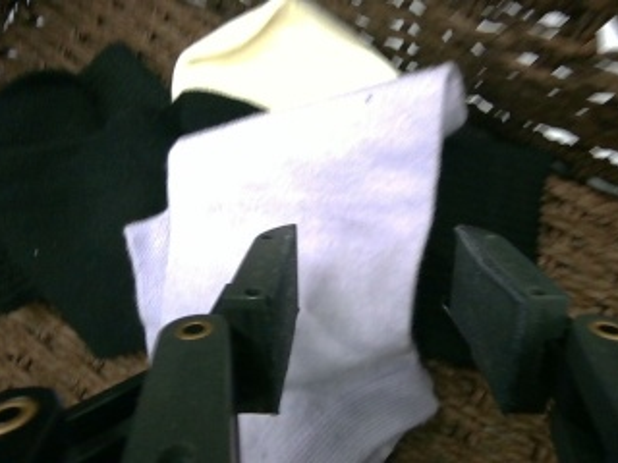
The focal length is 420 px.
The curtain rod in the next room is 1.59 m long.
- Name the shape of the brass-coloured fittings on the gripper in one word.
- Round
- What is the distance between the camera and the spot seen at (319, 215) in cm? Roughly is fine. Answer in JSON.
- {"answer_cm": 11}
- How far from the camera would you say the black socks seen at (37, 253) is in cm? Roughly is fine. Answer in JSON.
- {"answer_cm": 15}
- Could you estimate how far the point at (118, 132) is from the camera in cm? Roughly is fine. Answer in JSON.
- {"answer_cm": 15}
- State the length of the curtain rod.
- 1.59 m
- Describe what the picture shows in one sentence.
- A gripper with two black fingers is over a white, sock-like fabric item, with black and pale yellow fabric around it on a brown woven surface.
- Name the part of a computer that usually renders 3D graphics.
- The graphics card (GPU)
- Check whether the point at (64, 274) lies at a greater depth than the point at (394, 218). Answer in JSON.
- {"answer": true}
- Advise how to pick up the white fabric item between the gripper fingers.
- Pinch a fold and lift gently.
